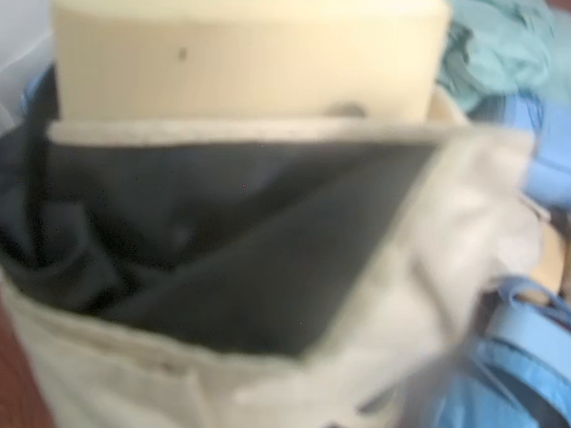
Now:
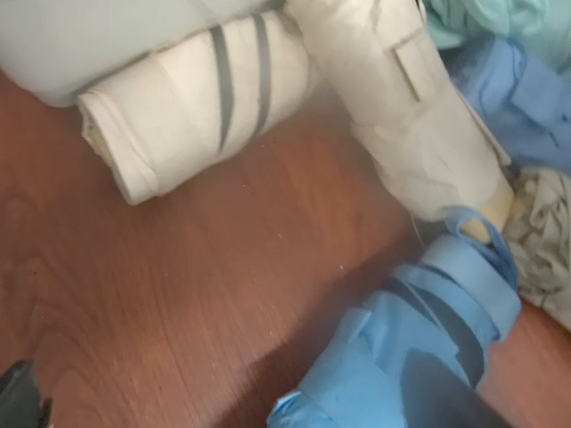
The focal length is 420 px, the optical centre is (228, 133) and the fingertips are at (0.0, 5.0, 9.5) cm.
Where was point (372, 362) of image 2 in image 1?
out of view
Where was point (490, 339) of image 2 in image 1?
out of view
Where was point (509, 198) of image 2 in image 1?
[561, 247]
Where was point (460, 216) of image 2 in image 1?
[510, 285]
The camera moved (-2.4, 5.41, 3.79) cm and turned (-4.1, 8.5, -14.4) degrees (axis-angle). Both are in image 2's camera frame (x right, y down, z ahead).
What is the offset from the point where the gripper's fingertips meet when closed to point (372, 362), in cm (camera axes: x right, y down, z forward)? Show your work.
In image 1: out of view, so can't triangulate
Depth by eye ~ 19.2 cm
Right of the camera ~ 6.6 cm
Down from the camera ~ 9.8 cm
From the fingertips = (right, down, depth) - fingertips = (6.6, 9.8, 19.2) - (0.0, 5.0, 9.5) = (6.6, 4.8, 9.7) cm
Between the fingers? no
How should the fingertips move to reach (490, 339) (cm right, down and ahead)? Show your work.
In image 1: out of view, so can't triangulate
Depth by eye ~ 20.9 cm
Right of the camera ~ 13.1 cm
Down from the camera ~ 9.6 cm
From the fingertips = (right, down, depth) - fingertips = (13.1, 9.6, 20.9) - (0.0, 5.0, 9.5) = (13.1, 4.6, 11.4) cm
Between the fingers? no
